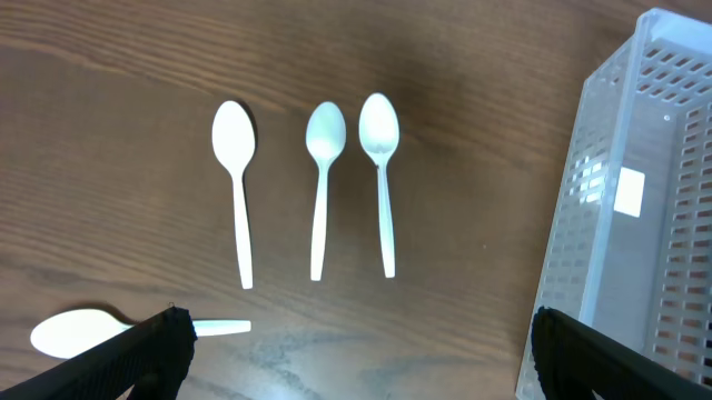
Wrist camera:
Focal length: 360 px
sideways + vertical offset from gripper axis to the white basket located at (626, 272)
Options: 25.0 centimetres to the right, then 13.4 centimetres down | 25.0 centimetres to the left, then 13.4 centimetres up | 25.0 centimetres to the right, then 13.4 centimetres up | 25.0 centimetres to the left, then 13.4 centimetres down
25.0 centimetres to the right, then 13.4 centimetres down
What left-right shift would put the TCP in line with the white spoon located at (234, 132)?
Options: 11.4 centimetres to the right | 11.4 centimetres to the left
11.4 centimetres to the left
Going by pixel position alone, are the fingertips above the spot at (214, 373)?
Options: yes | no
yes
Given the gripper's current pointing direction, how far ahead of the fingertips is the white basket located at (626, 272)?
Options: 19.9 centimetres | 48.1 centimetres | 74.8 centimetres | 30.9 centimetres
19.9 centimetres
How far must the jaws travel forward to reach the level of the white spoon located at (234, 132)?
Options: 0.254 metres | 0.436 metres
0.254 metres
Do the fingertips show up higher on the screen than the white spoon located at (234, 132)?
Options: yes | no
no
